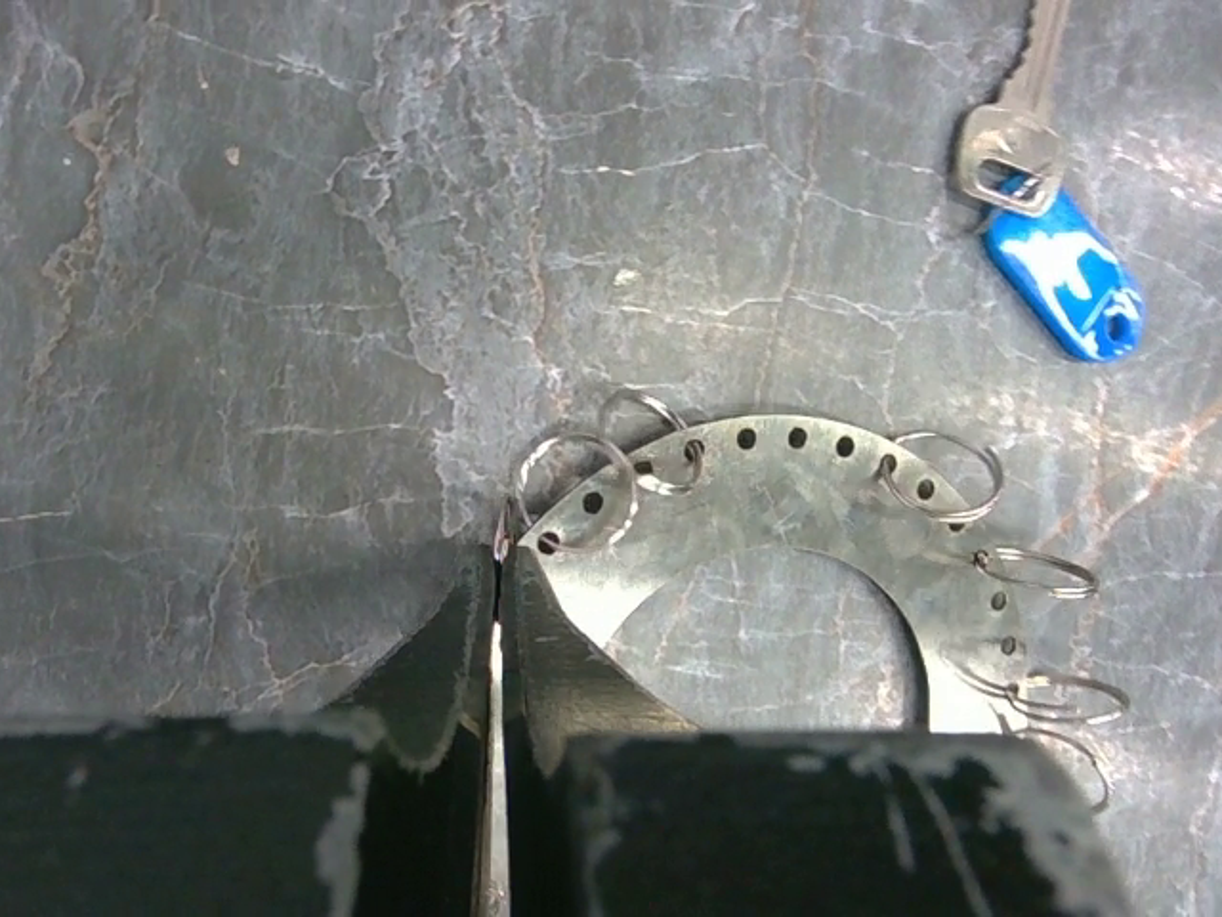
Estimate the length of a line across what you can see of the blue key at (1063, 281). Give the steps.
True size ~ 2.2 cm
Opposite edges: (1032, 307), (1110, 244)
Apparent size = sqrt((1110 - 1032)**2 + (307 - 244)**2) = 100 px
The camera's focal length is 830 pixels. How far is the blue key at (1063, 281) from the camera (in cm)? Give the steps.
Distance from the camera = focal length * true size / apparent size = 830 * 2.2 / 100 = 18.3 cm
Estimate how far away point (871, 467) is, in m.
0.172
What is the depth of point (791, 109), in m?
0.162
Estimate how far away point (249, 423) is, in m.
0.146
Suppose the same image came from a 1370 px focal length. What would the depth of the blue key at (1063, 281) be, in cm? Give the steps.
Distance from the camera = focal length * true size / apparent size = 1370 * 2.2 / 100 = 30.1 cm
